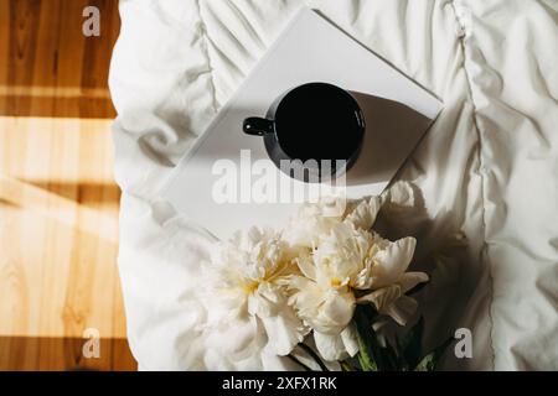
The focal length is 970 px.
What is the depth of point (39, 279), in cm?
142.0
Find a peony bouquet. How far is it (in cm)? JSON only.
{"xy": [315, 295], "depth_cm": 89.1}
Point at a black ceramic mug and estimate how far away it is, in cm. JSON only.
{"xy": [311, 131], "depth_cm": 101.4}
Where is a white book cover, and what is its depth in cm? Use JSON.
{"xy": [253, 99], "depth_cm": 109.7}
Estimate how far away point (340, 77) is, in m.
1.10
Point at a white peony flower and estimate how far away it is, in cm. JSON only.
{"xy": [352, 280], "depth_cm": 88.8}
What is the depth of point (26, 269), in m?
1.42
